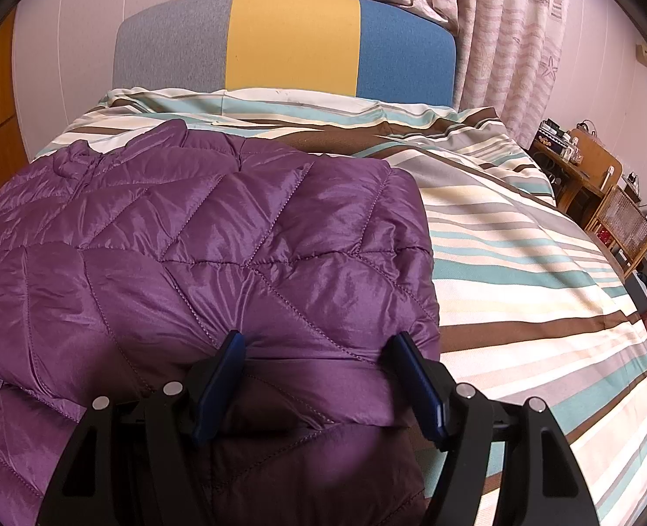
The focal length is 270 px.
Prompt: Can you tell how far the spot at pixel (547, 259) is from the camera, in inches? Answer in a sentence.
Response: It's 7.3 inches away.

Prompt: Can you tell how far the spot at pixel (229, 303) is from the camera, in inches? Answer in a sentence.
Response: I'd estimate 4.5 inches.

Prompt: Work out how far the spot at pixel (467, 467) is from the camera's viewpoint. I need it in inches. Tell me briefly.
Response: Maybe 1.6 inches.

